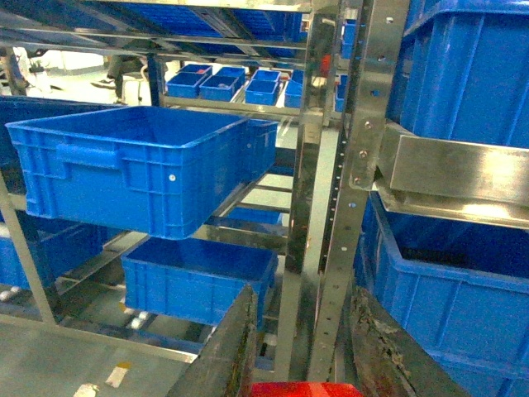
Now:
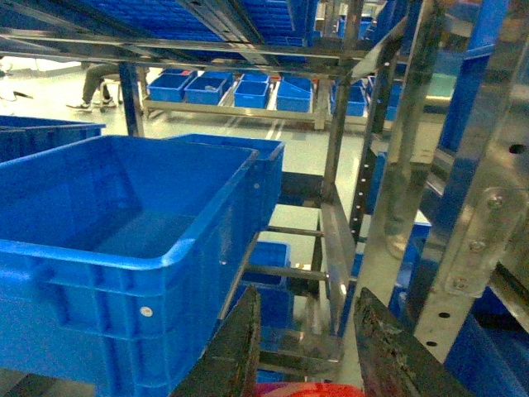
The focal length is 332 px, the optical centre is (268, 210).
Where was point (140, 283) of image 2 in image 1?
[170, 158]
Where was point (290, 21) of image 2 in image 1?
[270, 24]
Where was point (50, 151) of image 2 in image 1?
[106, 111]
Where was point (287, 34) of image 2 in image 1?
[270, 33]
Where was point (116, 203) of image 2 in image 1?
hidden
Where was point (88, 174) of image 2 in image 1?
[128, 132]
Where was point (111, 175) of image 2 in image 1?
[143, 136]
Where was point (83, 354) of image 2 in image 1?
[136, 206]
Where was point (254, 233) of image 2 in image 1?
[247, 183]
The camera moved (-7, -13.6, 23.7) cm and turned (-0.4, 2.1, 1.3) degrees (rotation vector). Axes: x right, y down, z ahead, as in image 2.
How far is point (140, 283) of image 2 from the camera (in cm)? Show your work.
Same point in image 1: (170, 158)
Lens distortion: small
Without the rotation = (170, 158) rotated by (0.4, -2.1, -1.3) degrees = (155, 157)
Parallax in y = 157 - 283 = -126 px
Pixels from centre = 157 - 210 = -53 px
Depth = (focal length · move down - pixels from centre · move ahead) / parallax = (332 · (-13.6) - (-53) · 23.7) / (-126) = (-4515.2 - (-1256.1)) / (-126) = -3259.1 / (-126) = 25.9 cm
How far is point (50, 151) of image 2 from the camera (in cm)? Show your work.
Same point in image 1: (106, 111)
Lens distortion: small
Without the rotation = (106, 111) rotated by (0.4, -2.1, -1.3) degrees = (88, 110)
Parallax in y = 110 - 151 = -41 px
Pixels from centre = 110 - 210 = -100 px
Depth = (focal length · move down - pixels from centre · move ahead) / parallax = (332 · (-13.6) - (-100) · 23.7) / (-41) = (-4515.2 - (-2370)) / (-41) = -2145.2 / (-41) = 52.3 cm
